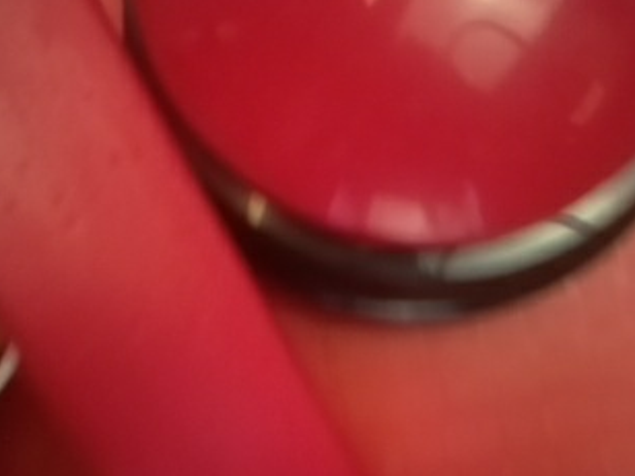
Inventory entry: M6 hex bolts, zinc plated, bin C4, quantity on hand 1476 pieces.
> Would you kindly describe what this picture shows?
This is a blurry close-up of a glossy red round object with a dark, partly silvery rim, on a reddish surface with a red bar-like shape crossing the left side.
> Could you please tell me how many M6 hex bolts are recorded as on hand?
1476 pieces
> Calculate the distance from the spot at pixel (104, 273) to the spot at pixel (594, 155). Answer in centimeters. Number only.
6.1
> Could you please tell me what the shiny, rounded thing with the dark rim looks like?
A glossy red dome, perhaps a large button
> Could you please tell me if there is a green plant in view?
No, there isn't.
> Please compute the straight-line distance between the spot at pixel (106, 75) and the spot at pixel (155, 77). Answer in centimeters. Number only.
0.6
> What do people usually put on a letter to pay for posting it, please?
A postage stamp
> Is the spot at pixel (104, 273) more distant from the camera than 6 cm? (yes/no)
Yes.
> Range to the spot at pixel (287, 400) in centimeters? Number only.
8.8
